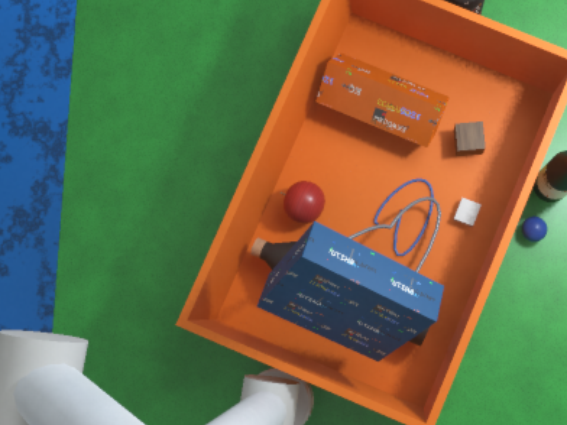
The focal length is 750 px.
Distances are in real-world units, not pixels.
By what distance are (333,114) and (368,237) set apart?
22.0 cm

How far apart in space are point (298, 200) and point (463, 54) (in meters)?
0.378

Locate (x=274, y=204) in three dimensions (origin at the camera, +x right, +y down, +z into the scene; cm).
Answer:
(-1.4, -1.3, 128.6)

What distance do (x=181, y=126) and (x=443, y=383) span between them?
0.631 meters

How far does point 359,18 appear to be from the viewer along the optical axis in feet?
4.279

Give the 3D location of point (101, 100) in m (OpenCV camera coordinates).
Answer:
(-0.308, -0.193, 1.362)

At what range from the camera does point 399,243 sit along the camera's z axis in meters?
1.242

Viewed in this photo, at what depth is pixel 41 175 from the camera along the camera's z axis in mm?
2386

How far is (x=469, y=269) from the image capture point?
121.7 centimetres

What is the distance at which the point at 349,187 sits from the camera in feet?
4.161

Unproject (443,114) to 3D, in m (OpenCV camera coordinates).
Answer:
(0.272, -0.168, 1.258)

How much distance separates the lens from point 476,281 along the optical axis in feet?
3.936

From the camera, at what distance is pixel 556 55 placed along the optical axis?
3.539 ft

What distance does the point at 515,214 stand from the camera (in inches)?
41.48

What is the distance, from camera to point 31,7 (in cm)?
246.3
